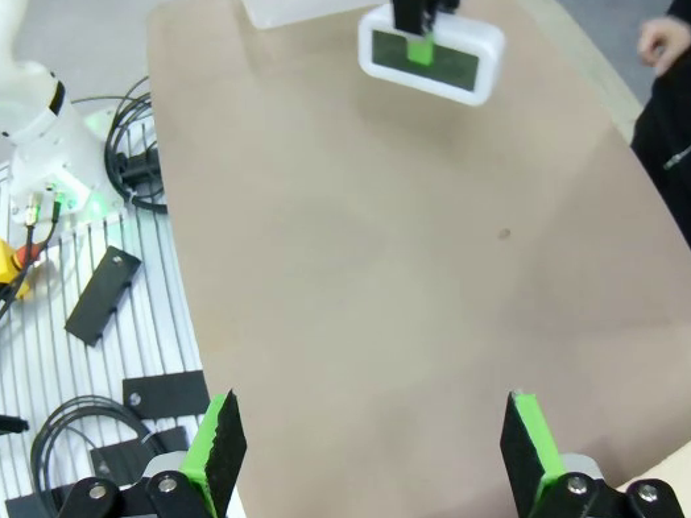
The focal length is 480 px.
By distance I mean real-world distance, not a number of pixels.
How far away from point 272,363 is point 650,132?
0.67m

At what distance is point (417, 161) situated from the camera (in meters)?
0.56

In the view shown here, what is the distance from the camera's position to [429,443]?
0.43 metres

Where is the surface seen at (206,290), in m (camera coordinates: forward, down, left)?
(0.505, 0.034, 0.151)

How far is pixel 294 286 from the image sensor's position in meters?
0.50

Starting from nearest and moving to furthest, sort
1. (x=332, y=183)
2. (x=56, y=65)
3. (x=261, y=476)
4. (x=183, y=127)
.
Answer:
(x=261, y=476) < (x=332, y=183) < (x=183, y=127) < (x=56, y=65)

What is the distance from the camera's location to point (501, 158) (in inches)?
21.84

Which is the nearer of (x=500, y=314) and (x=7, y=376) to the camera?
(x=500, y=314)

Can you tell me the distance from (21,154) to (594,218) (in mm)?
798

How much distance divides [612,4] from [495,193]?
2239 millimetres

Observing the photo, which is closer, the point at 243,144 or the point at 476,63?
the point at 476,63

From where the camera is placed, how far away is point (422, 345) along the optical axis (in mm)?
472

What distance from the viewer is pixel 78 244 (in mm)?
699

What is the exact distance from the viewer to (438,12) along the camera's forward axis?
40.3 cm

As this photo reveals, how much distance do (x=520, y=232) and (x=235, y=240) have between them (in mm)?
321

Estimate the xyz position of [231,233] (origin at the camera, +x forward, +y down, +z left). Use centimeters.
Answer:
(53.1, -2.9, 12.9)

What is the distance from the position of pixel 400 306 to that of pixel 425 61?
0.24 m

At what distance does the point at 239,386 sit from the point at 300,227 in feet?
0.61

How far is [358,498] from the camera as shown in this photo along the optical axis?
0.42m

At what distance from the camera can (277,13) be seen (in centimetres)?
62.9

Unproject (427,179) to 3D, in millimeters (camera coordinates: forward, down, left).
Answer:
(547, -92, -96)

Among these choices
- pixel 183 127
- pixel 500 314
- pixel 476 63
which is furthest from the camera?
pixel 183 127

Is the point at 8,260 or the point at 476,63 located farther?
the point at 8,260
